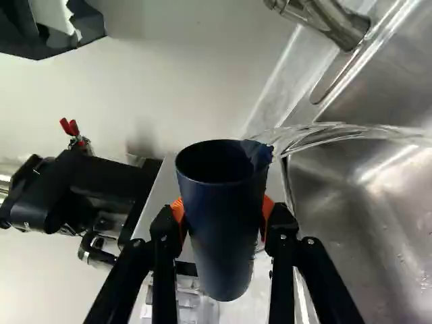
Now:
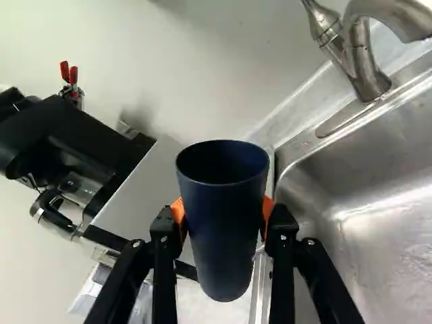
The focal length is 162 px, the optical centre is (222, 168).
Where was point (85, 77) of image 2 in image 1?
[85, 126]
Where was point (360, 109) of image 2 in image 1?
[347, 59]
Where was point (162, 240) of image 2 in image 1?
on the gripper
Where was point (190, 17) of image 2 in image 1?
[153, 37]
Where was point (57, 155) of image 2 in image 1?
[84, 201]
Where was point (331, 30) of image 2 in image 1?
out of view
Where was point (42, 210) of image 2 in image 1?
[87, 252]
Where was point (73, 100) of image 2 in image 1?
[82, 150]
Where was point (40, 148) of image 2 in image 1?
[66, 199]
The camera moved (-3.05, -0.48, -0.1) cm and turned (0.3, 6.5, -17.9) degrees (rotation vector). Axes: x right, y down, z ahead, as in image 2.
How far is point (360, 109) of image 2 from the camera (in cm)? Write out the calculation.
Match in image 1: (347, 59)
Lens distortion: too large to triangulate
Depth by eye ~ 32.1 cm
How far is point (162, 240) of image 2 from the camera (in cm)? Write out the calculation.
Match in image 1: it moves with the camera, so can't triangulate
Depth by eye ~ 12.0 cm
